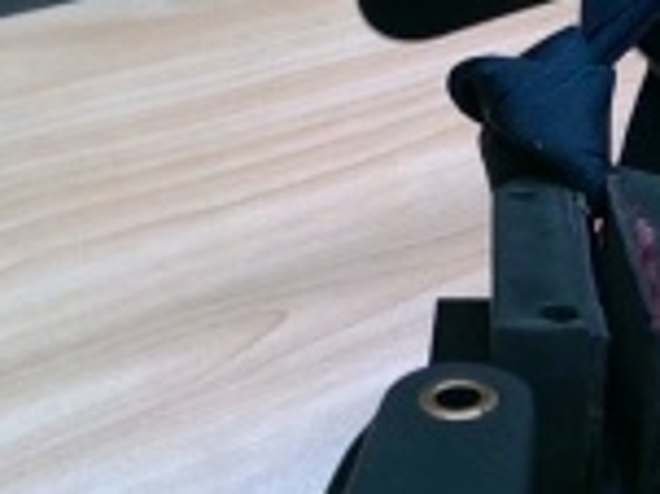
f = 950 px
Prompt: What depth does the camera see pixel [159, 190] at in m?
Response: 0.338

Prompt: distance from camera to pixel [461, 461] in m?
Response: 0.064

Prompt: Estimate the camera's range to pixel [76, 168]. [m]
Response: 0.344

Prompt: Roughly how far is pixel [159, 190] from pixel [421, 303] in the actual scene in m?
Response: 0.100

Prompt: Does pixel [413, 233] fall at a range of less than 0.1 meters from the camera? (Y/N)
Response: N.

